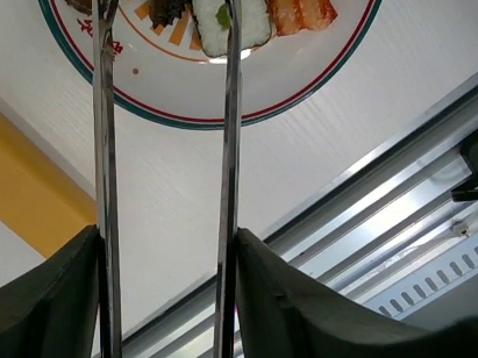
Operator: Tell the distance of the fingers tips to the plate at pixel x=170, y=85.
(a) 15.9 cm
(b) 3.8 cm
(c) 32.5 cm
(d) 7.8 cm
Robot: a
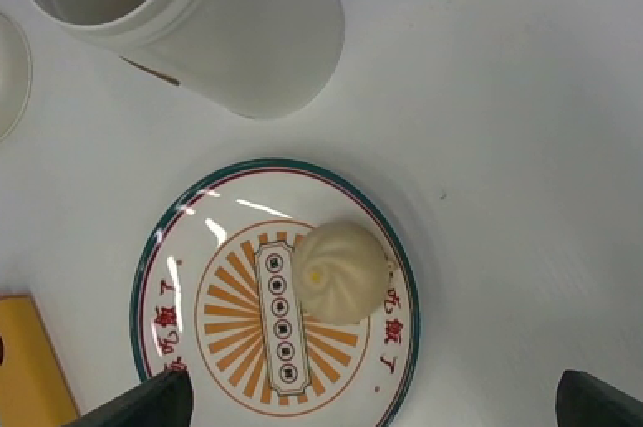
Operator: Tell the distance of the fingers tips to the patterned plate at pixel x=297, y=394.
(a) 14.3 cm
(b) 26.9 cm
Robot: b
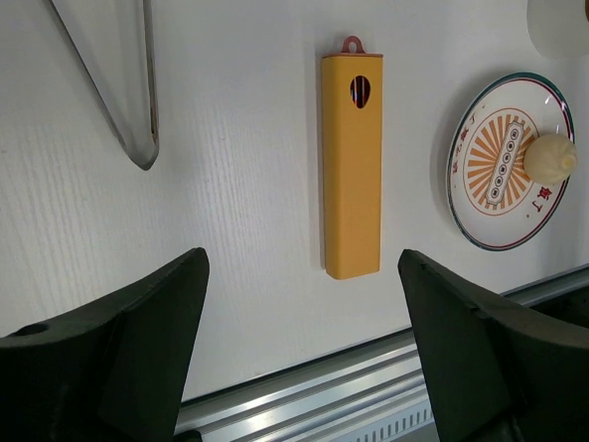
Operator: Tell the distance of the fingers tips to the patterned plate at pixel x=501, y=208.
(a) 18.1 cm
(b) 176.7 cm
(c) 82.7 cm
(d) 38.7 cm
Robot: d
